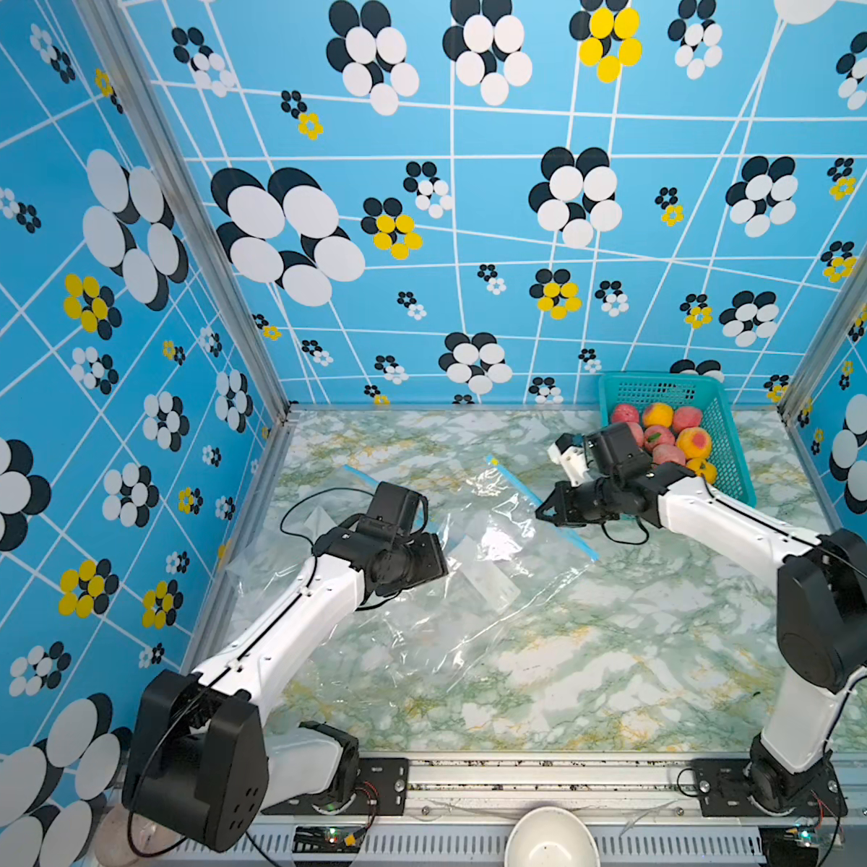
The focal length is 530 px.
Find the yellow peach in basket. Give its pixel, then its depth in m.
(660, 414), 1.143 m
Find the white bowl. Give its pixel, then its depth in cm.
(547, 836), 69.1 cm
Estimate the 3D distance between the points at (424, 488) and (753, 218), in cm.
78.7
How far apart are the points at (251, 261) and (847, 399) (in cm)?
118.9
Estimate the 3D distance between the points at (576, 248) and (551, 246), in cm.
4.5
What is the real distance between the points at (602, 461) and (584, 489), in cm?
6.5
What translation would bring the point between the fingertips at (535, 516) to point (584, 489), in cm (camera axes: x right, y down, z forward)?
6.6, -5.1, -9.6
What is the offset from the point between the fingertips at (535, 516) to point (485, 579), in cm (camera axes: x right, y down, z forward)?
-8.4, 10.9, 1.1
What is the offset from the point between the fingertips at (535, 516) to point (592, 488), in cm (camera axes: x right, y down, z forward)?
7.7, -5.3, -10.7
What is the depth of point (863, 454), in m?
1.023
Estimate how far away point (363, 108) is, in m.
0.804
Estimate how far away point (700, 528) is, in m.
0.607
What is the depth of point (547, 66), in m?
0.768
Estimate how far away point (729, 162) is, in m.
0.867
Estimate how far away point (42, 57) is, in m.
0.629
